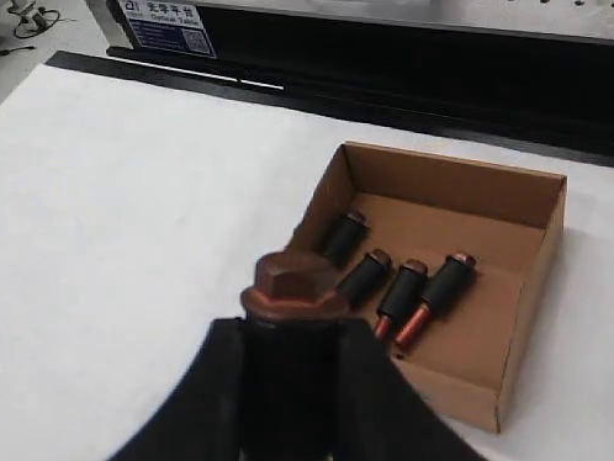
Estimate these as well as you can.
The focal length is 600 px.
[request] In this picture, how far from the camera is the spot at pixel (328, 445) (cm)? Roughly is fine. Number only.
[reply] 11
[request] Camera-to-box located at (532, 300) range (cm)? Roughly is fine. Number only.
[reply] 34
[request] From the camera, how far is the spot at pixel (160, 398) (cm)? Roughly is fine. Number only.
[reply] 40
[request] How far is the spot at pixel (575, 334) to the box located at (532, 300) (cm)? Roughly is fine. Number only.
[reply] 4
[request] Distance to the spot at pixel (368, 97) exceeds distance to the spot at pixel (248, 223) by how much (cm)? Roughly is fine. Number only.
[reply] 8
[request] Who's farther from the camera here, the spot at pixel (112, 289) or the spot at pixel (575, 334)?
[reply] spot at pixel (112, 289)
